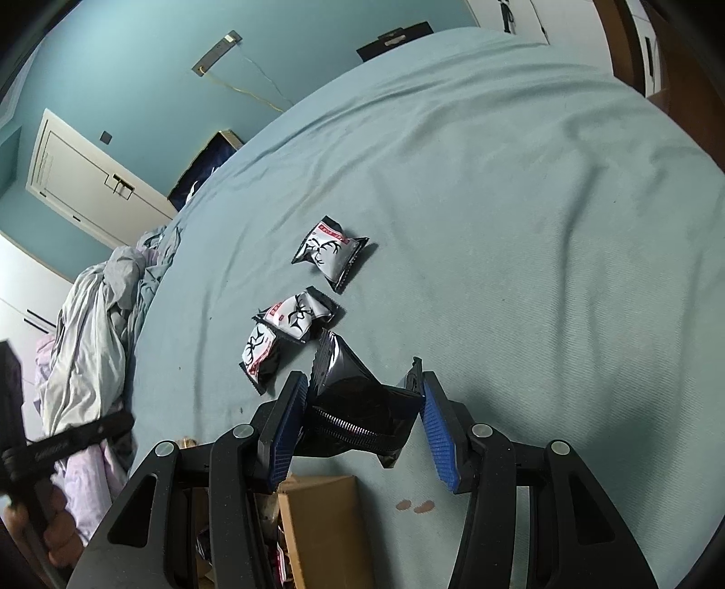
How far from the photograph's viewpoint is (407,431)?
0.111 meters

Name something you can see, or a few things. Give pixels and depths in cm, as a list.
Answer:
- box [322, 530]: 12.6 cm

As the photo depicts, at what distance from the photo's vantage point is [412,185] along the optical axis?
0.253m

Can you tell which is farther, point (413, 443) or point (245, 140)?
point (245, 140)

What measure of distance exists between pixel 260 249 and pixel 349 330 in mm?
203

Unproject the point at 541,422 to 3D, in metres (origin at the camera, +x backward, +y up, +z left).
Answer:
(-0.128, -0.067, -0.105)

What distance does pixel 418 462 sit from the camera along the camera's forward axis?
0.520 feet

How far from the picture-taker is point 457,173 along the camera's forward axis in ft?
0.756

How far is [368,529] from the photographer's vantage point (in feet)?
0.505

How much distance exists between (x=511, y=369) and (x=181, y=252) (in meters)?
0.729

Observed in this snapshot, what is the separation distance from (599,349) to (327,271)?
0.220 meters

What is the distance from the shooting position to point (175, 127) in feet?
3.877

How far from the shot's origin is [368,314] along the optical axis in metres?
0.223

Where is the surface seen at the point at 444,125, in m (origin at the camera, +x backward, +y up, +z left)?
(-0.265, 0.213, -0.096)

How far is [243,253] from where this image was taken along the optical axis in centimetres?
37.8

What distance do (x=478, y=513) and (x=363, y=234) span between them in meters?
0.247

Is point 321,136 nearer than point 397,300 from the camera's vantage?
No

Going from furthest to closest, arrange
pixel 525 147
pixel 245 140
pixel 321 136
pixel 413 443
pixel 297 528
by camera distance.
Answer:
pixel 245 140 → pixel 321 136 → pixel 525 147 → pixel 413 443 → pixel 297 528
